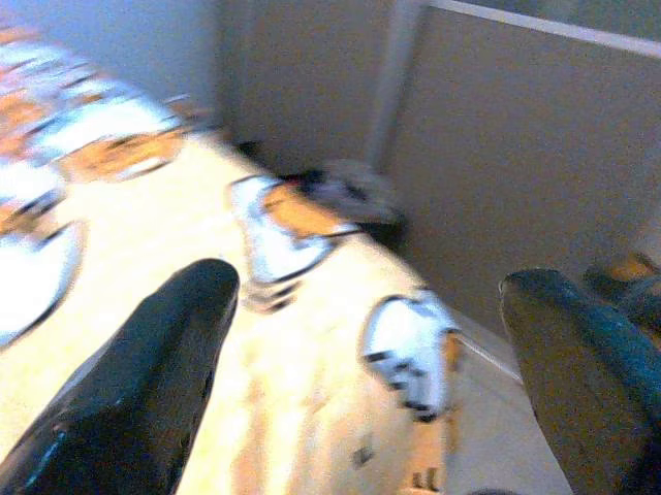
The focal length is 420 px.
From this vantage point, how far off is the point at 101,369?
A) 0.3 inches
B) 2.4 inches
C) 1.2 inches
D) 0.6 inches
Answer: B
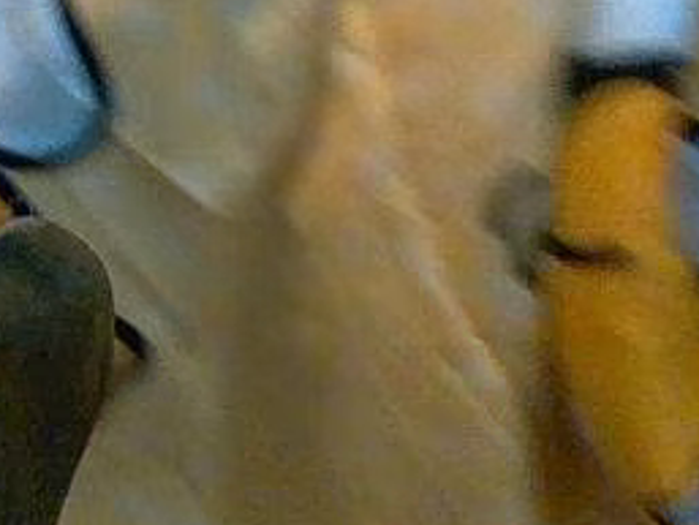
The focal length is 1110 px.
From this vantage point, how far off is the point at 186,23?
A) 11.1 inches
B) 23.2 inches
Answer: A
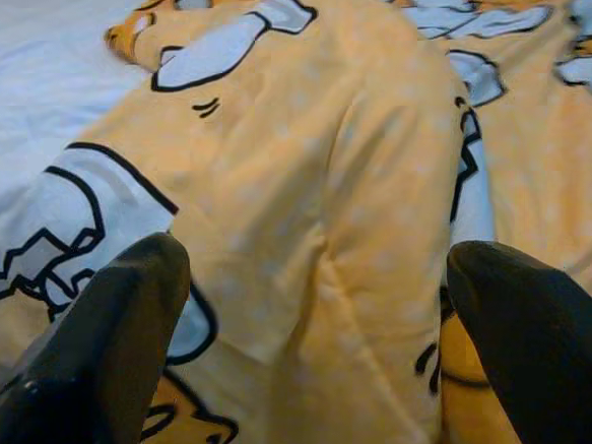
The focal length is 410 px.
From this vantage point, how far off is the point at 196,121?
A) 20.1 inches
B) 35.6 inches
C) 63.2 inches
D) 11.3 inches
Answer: D
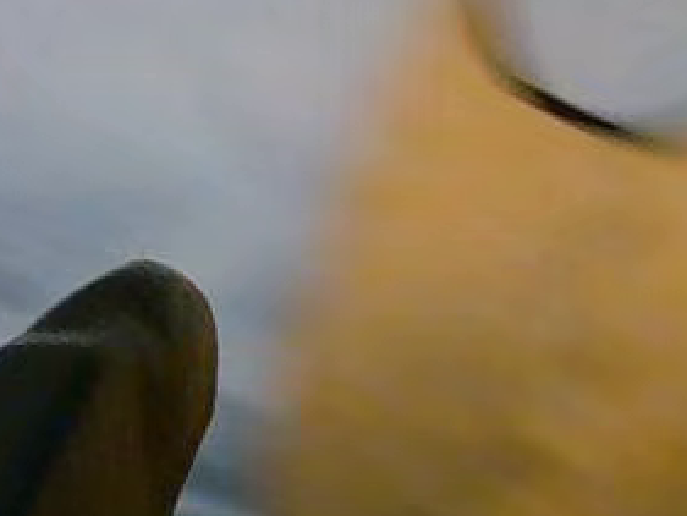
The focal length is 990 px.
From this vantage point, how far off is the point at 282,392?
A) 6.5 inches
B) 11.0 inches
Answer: B
